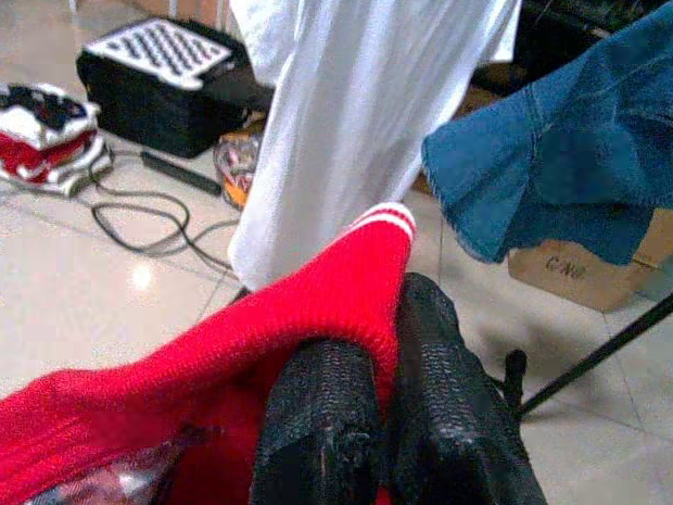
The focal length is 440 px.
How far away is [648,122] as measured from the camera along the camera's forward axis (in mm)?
496

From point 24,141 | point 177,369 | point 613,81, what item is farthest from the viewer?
point 24,141

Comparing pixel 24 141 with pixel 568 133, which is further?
pixel 24 141

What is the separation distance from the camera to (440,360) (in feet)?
0.212

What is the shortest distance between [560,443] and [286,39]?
97.0 cm

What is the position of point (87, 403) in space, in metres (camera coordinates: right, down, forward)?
(-0.046, 0.028, 0.081)

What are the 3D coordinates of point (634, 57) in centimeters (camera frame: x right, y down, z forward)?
(31.7, -20.8, 46.8)

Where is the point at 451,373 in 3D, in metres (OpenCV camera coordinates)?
(0.016, 0.017, 0.063)

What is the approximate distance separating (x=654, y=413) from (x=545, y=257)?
17.87 inches

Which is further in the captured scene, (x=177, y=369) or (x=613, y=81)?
(x=613, y=81)

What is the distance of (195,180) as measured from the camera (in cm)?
121.0

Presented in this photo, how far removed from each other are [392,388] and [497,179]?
509 mm

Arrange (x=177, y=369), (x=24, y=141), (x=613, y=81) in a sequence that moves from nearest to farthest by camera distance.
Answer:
(x=177, y=369) → (x=613, y=81) → (x=24, y=141)

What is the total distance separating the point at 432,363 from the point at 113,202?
1226mm

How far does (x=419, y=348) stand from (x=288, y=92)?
58.5cm

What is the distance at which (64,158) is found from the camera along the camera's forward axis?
3.526ft

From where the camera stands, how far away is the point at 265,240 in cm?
76.1

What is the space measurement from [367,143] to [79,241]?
733 millimetres

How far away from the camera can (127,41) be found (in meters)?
1.231

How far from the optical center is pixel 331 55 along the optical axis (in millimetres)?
594

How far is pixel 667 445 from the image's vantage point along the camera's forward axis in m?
1.028

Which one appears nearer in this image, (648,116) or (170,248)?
(648,116)

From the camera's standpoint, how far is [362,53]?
1.986ft
